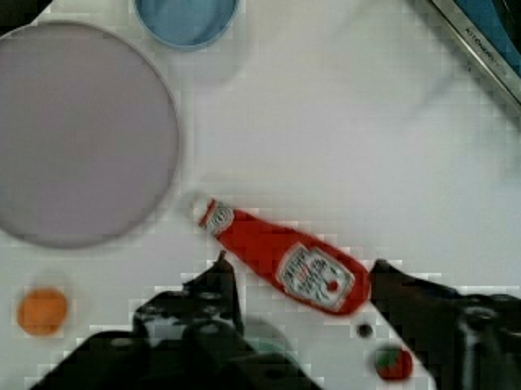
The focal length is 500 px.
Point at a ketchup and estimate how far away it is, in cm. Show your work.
Pixel: (311, 272)
Endpoints: (194, 209), (365, 300)
Apparent size = √((365 - 194)² + (300 - 209)²) = 194 px
Physical size ≈ 19.8 cm
Distance = focal length × physical size / apparent size = 500 × 19.8 / 194 = 51.0 cm
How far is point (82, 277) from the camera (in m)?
0.559
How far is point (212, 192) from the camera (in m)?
0.562
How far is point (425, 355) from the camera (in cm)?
14.3
